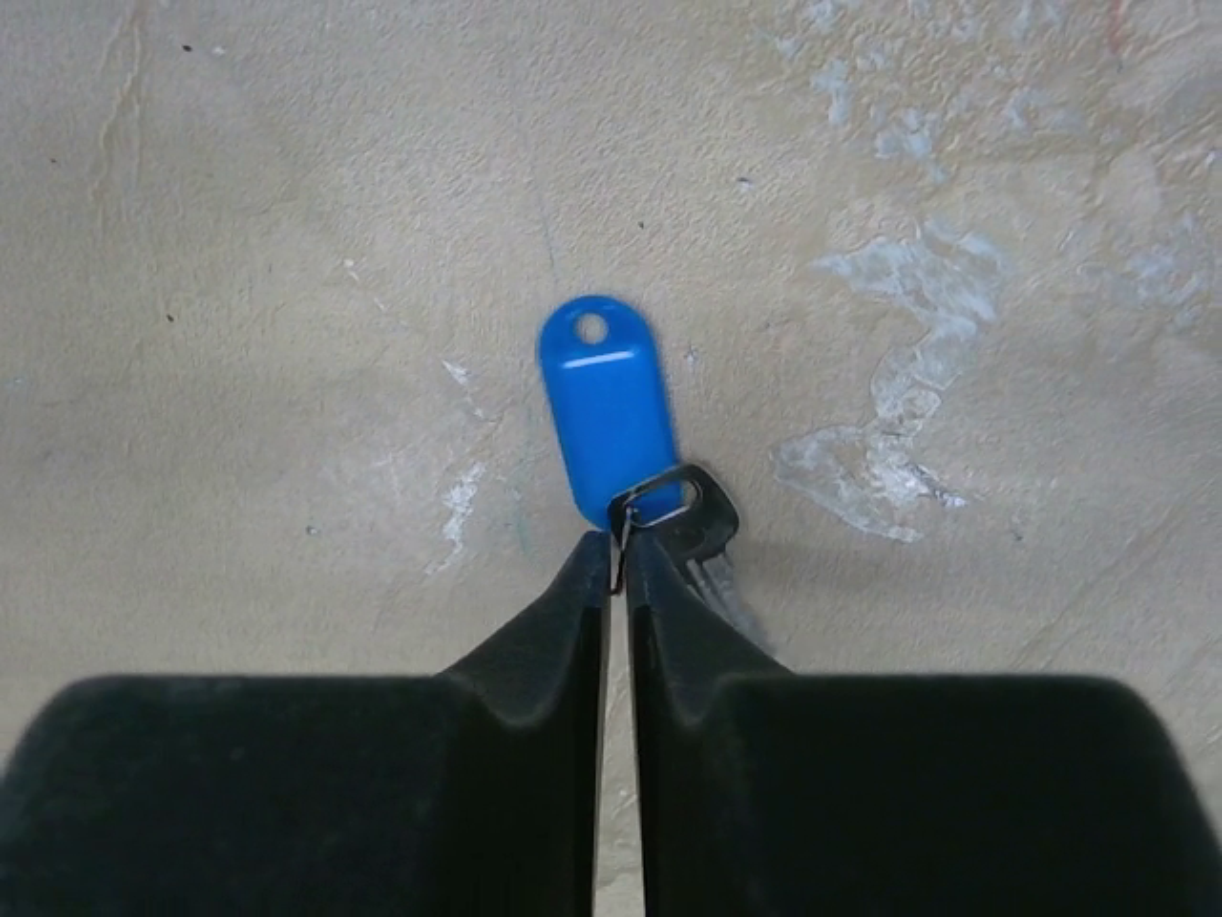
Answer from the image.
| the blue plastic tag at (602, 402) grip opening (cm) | 2.2 |
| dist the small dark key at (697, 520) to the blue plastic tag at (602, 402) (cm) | 3.0 |
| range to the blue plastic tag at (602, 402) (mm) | 141 |
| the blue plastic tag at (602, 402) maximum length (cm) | 3.7 |
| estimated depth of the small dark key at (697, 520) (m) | 0.148 |
